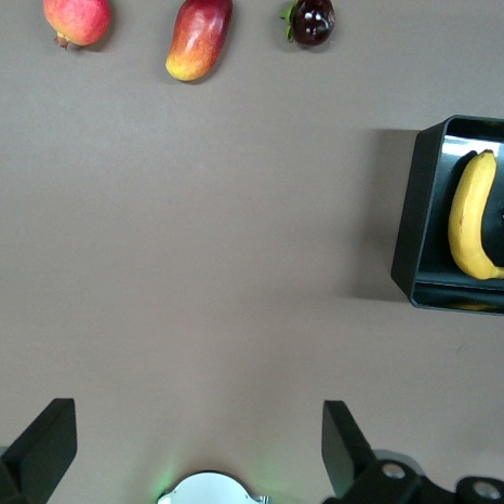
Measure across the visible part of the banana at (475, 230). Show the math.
True size ≈ 16.9 cm
Edges: (467, 164), (481, 280)
Size in the image = sqrt((481 - 467)^2 + (280 - 164)^2) = 117 px
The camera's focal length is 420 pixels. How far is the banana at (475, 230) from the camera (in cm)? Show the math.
Depth = focal length * true size / size in the image = 420 * 16.9 / 117 = 60.7 cm
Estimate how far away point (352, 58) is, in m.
0.574
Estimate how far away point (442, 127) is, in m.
0.499
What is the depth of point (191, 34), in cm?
52.3
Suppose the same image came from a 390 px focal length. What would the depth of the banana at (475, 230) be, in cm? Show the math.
Depth = focal length * true size / size in the image = 390 * 16.9 / 117 = 56.3 cm
